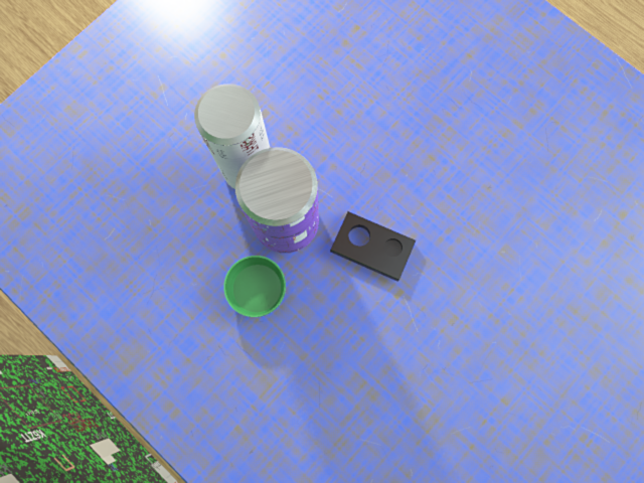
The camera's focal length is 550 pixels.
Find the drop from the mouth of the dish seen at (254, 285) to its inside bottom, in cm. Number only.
1.8
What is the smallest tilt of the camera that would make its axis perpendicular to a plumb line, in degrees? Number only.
78
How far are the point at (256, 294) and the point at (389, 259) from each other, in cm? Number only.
13.4
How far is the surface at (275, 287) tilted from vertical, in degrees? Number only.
88
